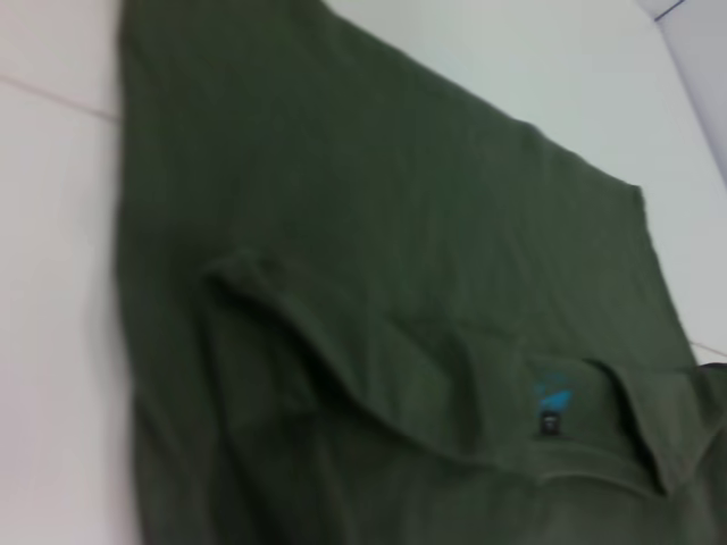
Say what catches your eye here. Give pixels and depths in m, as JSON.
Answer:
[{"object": "shirt", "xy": [375, 284], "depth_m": 0.370}]

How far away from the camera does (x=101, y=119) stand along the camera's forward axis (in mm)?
304

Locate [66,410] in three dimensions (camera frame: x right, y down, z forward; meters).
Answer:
(-0.100, 0.046, 0.241)

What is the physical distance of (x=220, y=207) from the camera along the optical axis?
0.323 metres

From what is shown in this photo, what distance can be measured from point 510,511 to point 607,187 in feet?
1.208

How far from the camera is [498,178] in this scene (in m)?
0.509

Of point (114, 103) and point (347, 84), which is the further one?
point (347, 84)

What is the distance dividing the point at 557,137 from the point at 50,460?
505 mm

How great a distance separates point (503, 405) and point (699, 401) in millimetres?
236

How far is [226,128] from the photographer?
1.147ft

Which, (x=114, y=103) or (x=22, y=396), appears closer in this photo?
(x=22, y=396)

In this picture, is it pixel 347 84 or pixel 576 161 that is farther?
pixel 576 161

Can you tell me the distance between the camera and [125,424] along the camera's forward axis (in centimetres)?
25.3

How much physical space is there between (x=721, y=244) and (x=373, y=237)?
0.555 metres

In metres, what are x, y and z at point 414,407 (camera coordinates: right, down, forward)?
(0.029, 0.066, 0.350)

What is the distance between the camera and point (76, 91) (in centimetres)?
30.2

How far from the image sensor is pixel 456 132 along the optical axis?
1.639 ft

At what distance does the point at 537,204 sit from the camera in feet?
1.744
